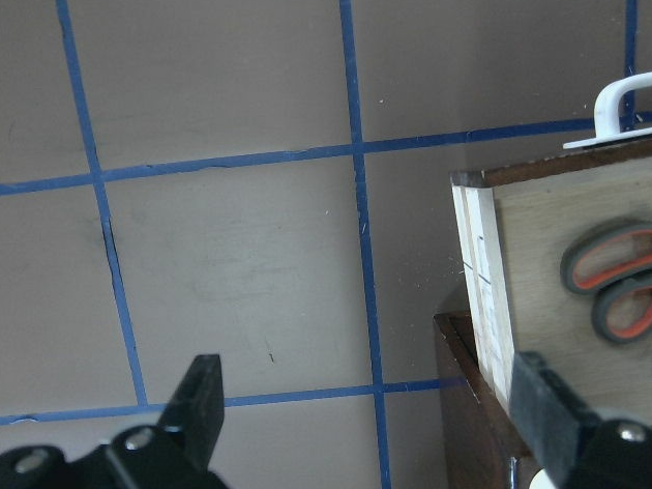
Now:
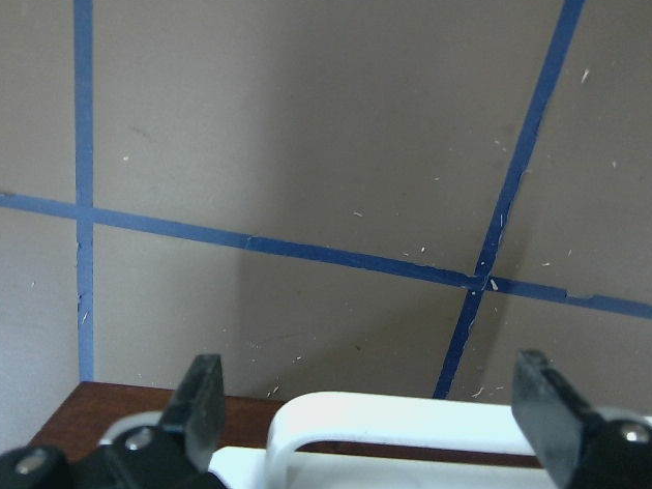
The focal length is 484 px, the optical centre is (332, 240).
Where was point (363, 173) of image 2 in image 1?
[533, 66]
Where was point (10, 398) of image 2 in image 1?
[315, 313]
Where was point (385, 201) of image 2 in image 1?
[551, 81]
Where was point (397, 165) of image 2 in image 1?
[553, 54]
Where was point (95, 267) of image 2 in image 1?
[367, 187]
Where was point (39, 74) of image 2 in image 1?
[321, 63]
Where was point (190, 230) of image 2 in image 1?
[428, 140]
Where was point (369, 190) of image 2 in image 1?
[539, 76]
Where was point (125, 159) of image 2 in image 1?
[379, 102]
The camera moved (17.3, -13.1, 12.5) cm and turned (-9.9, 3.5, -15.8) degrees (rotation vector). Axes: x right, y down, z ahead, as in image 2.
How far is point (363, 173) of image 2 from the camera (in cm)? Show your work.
In image 1: (533, 66)
Lens distortion: small
Corrected for the turn = (533, 66) rotated by (9.9, -3.5, 15.8) degrees = (565, 34)
Disparity in x = 565 − 363 = 202 px
Pixels from centre = 565 − 332 = 233 px
Depth = (focal length × move right − pixels from centre × move ahead) ÷ disparity = (484 × 17.3 − 233 × 12.5) ÷ 202 = (8373.2 − 2912.5) ÷ 202 = 5460.7 ÷ 202 = 27.0 cm
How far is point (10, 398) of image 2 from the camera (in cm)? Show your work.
In image 1: (315, 313)
Lens distortion: small
Corrected for the turn = (315, 313) rotated by (9.9, -3.5, 15.8) degrees = (278, 219)
Disparity in x = 278 − 10 = 268 px
Pixels from centre = 278 − 332 = -54 px
Depth = (focal length × move right − pixels from centre × move ahead) ÷ disparity = (484 × 17.3 − (-54) × 12.5) ÷ 268 = (8373.2 − (-675)) ÷ 268 = 9048.2 ÷ 268 = 33.8 cm
